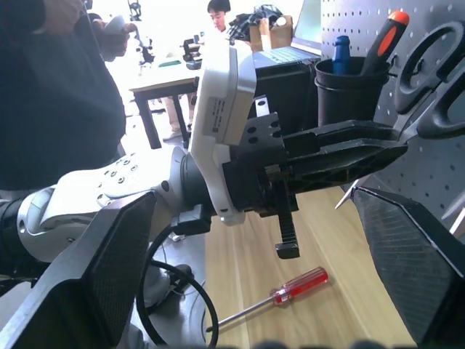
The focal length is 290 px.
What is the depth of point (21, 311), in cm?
5.4
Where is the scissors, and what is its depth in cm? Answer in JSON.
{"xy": [431, 123], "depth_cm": 14.4}
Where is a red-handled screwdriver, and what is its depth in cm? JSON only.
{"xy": [315, 278], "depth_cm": 37.9}
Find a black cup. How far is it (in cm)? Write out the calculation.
Position in the image: (347, 97)
Endpoints: (318, 92), (381, 88)
Size in the image = sqrt((381 - 318)**2 + (92 - 88)**2) = 63 px
Physical size ~ 6.8 cm
Depth = focal length * physical size / size in the image = 290 * 6.8 / 63 = 31.3 cm
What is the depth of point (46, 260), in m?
0.210
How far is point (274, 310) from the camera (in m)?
0.363
